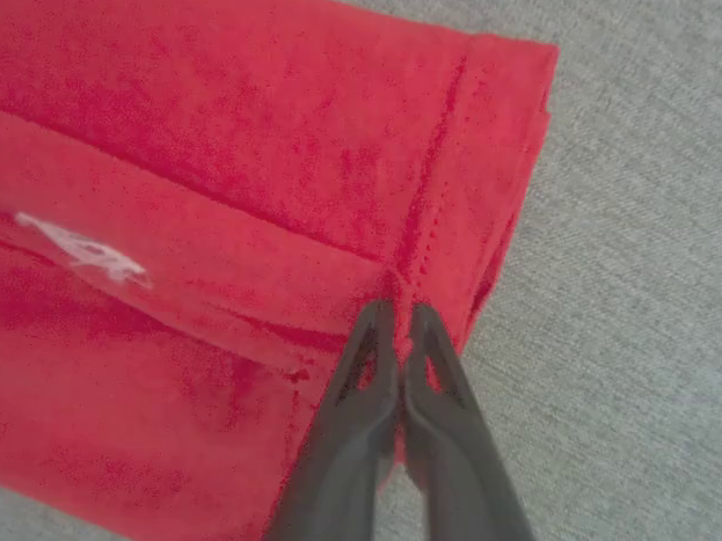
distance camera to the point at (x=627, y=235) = 13.0 cm
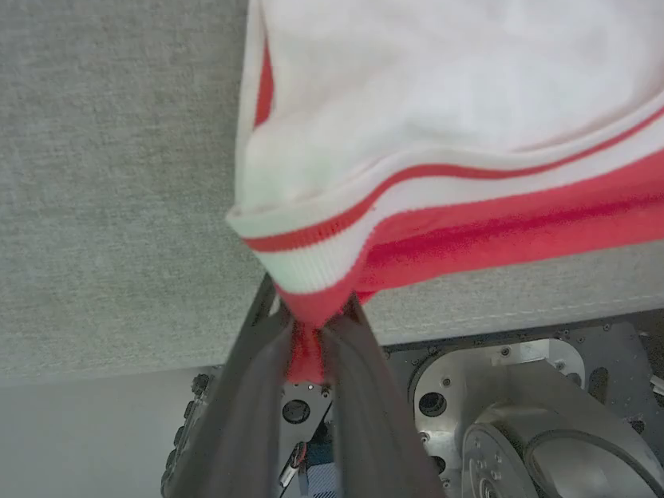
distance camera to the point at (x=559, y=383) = 35.9 cm
